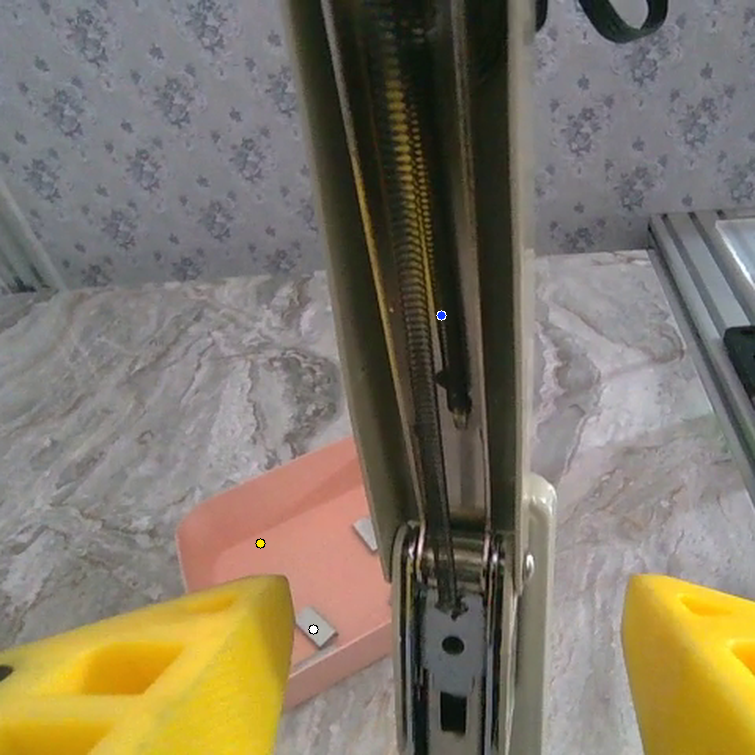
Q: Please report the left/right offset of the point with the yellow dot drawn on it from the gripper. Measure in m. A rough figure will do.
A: left 0.13 metres
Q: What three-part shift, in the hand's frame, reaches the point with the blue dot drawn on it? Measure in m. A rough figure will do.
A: left 0.00 metres, up 0.05 metres, forward 0.00 metres
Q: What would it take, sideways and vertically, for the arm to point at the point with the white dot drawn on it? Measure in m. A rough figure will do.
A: left 0.08 metres, down 0.21 metres
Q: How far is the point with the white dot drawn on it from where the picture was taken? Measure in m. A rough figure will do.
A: 0.35 metres
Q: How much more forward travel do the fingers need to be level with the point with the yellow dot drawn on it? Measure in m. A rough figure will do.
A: 0.24 metres
